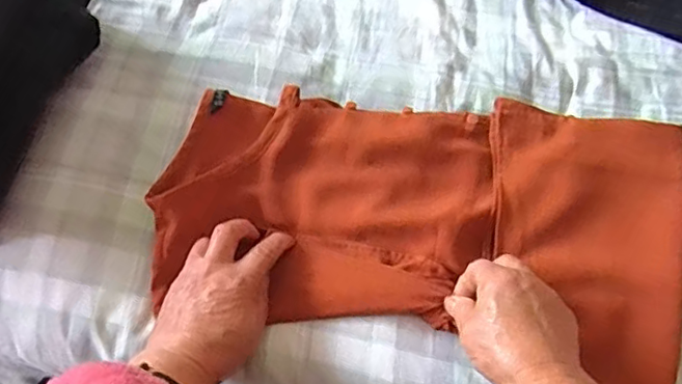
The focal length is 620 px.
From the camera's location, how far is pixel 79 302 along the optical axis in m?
0.500

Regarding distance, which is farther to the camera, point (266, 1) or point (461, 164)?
point (266, 1)

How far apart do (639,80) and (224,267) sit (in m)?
0.428

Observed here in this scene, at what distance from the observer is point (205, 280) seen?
0.467 meters

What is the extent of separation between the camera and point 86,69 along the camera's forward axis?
58.5 cm

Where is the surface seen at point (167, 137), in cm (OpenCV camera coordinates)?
(-15.7, -4.9, 56.5)

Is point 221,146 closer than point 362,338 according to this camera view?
No

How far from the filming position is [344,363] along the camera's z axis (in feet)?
1.545

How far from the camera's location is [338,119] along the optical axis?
55.6cm

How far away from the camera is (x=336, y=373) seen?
46.9cm

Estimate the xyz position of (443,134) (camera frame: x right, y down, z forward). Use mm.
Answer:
(90, -51, 547)

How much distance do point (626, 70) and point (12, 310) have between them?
23.28 inches

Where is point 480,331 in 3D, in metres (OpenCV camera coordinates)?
(0.093, 0.093, 0.415)

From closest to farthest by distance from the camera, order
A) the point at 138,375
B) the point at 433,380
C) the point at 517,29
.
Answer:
1. the point at 138,375
2. the point at 433,380
3. the point at 517,29

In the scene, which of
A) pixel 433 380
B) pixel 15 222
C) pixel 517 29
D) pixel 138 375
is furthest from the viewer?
pixel 517 29

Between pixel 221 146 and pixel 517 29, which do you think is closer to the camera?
pixel 221 146

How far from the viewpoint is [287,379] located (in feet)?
1.554

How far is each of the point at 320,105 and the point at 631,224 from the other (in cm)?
28.1

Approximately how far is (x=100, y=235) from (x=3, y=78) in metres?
0.145

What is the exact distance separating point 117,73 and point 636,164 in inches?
18.71

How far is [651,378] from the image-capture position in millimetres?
449

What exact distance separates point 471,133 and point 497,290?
0.177 m

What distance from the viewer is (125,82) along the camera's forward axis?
588 mm
